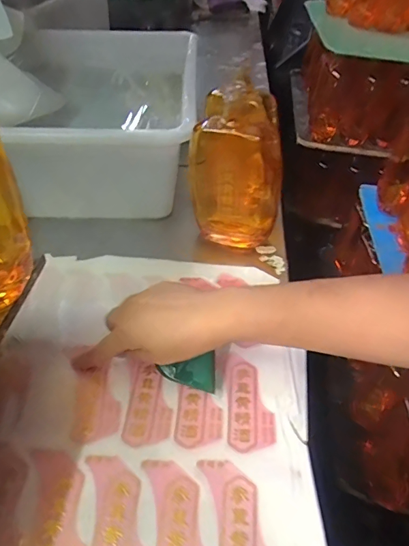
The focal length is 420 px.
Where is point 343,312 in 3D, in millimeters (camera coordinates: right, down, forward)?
(107, 30, 325)

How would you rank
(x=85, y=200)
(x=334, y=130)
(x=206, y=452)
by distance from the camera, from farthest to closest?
1. (x=334, y=130)
2. (x=85, y=200)
3. (x=206, y=452)

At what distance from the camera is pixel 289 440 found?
0.359m

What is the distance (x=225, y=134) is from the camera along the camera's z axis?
46.5 centimetres

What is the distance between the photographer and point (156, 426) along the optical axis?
14.67 inches

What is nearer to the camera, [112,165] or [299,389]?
[299,389]

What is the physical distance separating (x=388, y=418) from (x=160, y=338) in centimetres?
40.9

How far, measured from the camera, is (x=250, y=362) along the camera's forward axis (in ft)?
1.374

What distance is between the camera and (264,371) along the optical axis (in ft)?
1.339

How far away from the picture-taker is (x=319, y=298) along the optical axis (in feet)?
1.076

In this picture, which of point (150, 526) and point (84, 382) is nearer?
point (150, 526)

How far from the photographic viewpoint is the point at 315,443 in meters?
0.656

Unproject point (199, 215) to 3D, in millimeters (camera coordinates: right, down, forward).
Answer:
(-7, -78, 570)

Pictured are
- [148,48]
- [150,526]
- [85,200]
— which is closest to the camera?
[150,526]

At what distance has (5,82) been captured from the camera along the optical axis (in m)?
0.608

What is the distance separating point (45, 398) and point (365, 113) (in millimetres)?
952

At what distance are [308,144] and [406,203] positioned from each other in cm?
35.0

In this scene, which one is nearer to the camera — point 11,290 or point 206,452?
point 11,290

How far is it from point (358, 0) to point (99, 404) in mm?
1113

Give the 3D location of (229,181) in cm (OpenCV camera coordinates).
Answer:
(3.0, -10.9, 50.3)

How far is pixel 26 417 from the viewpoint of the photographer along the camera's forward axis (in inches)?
14.84

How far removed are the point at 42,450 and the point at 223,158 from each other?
0.352 metres

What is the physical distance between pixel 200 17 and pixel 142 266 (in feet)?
4.677
